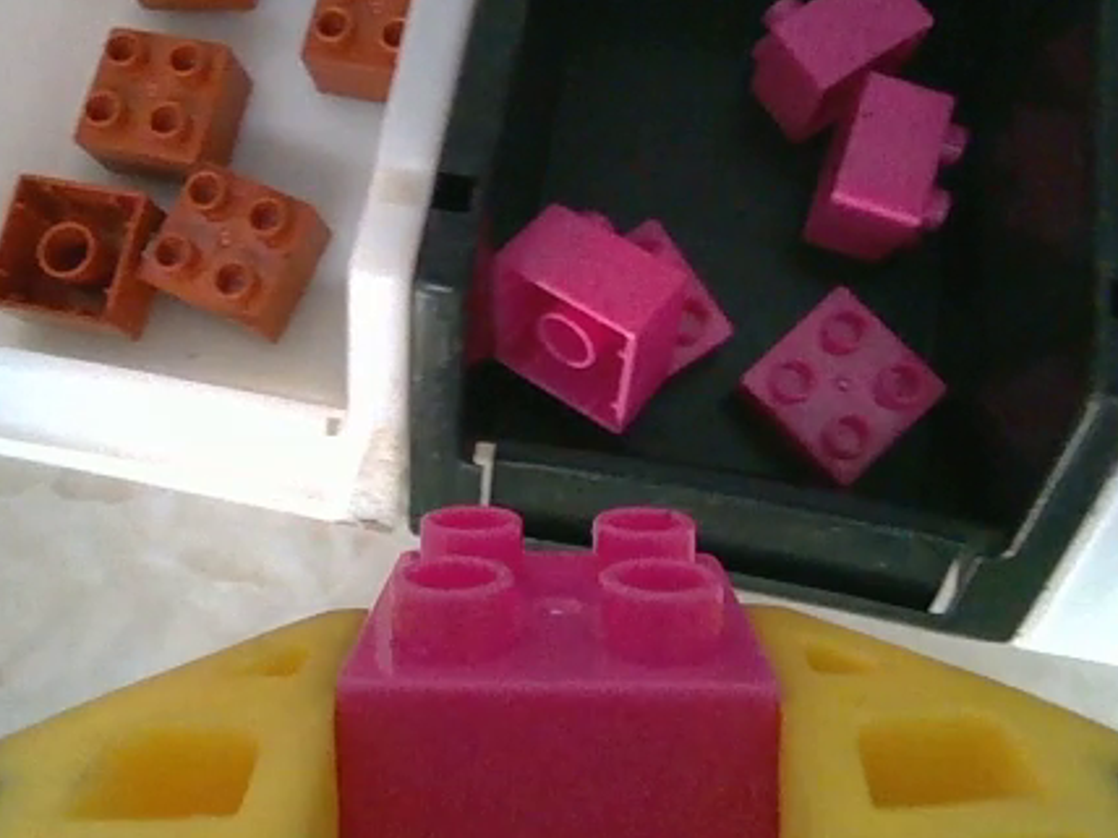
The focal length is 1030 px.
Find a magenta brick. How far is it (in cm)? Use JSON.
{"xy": [557, 719], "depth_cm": 6.9}
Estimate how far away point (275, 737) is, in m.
0.07
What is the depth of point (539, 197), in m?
0.24
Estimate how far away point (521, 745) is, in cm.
6.9
